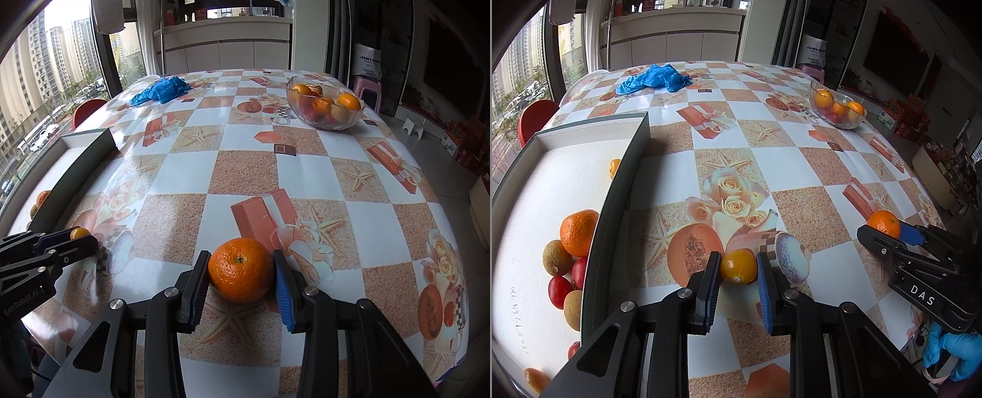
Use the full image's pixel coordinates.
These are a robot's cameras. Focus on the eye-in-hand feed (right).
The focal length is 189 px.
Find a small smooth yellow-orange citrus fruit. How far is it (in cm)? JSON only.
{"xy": [739, 266], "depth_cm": 10.6}
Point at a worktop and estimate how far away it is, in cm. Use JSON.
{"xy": [813, 159], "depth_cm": 21.2}
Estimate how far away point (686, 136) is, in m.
0.20
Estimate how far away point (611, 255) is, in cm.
11.0
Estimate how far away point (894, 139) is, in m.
1.92
